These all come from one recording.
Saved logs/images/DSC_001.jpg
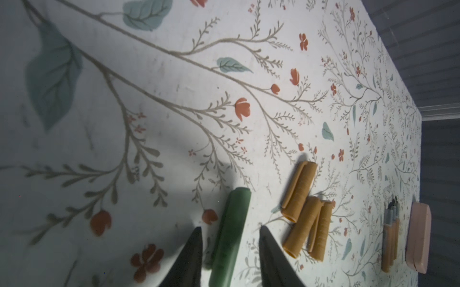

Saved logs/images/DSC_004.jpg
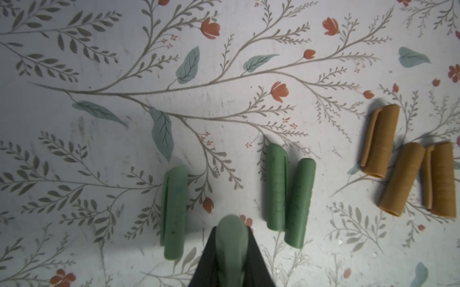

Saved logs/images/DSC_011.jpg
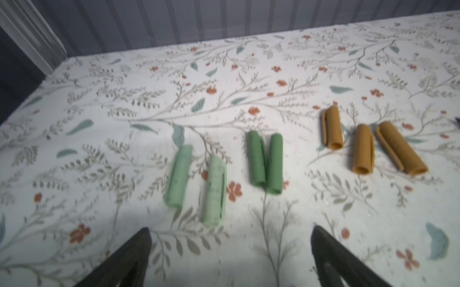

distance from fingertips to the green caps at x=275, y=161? approximately 7 centimeters
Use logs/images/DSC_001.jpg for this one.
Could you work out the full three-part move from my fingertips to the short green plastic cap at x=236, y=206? right 0 centimeters, then up 1 centimeter, then forward 1 centimeter
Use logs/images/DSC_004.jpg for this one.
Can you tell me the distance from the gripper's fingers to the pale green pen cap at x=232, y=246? approximately 2 centimeters
